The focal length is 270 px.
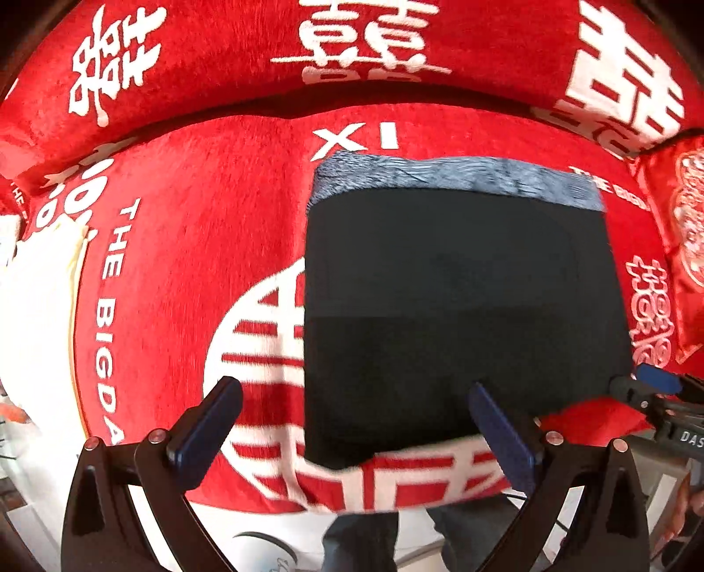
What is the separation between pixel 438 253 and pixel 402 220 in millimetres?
29

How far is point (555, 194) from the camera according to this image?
0.523ft

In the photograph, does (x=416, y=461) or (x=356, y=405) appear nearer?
(x=356, y=405)

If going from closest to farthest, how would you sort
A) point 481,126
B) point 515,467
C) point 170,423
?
point 515,467 < point 170,423 < point 481,126

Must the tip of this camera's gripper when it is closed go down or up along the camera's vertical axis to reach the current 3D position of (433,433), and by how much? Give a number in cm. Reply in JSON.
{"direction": "down", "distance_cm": 4.3}

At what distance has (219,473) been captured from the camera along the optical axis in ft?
0.65

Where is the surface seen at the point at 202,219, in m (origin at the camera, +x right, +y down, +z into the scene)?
(-0.154, -0.080, 0.238)

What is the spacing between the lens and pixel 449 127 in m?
0.26

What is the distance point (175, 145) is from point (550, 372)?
17.95 inches

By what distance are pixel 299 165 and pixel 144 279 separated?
0.21 meters

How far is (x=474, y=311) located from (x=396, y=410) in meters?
0.07

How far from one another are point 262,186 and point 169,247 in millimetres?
117

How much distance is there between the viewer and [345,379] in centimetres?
14.4

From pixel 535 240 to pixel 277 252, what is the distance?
0.717ft

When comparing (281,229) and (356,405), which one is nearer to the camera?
(356,405)

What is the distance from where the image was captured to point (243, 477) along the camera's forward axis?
0.20 m

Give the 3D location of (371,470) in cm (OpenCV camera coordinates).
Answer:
(1.4, 14.7, 20.1)

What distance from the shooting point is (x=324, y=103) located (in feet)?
0.92

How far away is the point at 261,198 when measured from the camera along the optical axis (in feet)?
0.84

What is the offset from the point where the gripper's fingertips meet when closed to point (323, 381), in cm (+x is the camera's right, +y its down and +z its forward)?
(-1.8, 1.2, 1.7)

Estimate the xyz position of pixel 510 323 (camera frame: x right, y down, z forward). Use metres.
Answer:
(0.094, 0.015, 0.145)

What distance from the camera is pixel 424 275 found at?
0.15 meters

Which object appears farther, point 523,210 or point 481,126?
point 481,126

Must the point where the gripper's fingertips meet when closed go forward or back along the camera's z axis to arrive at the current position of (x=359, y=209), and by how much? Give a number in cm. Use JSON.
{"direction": "forward", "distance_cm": 2.7}

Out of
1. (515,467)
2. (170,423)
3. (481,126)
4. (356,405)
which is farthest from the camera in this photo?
(481,126)

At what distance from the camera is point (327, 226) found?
16.1cm

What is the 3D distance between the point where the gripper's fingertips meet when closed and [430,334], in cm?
4.7
